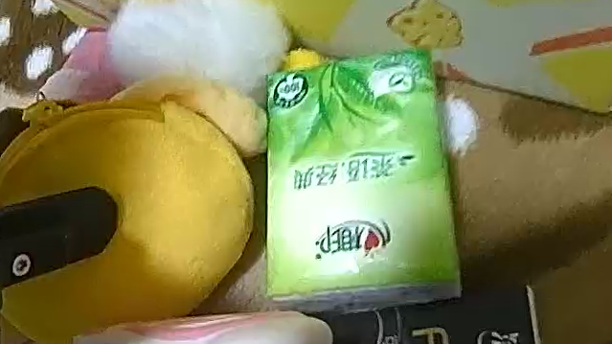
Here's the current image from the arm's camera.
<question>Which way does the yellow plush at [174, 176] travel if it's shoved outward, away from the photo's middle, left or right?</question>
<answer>Left</answer>
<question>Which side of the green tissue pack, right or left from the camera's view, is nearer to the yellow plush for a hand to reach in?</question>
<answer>Left</answer>
